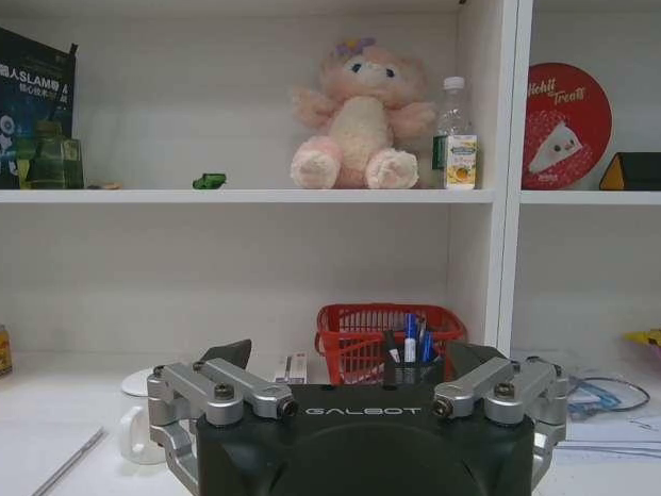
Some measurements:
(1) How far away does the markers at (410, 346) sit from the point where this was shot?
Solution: The camera is 0.641m from the markers at (410, 346).
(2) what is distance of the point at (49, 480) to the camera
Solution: I'd say 0.490m.
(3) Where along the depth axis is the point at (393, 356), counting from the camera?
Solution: The camera is 0.629m from the point at (393, 356).
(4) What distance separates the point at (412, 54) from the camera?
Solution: Roughly 0.794m from the viewpoint.
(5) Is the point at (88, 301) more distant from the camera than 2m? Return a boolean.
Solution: False
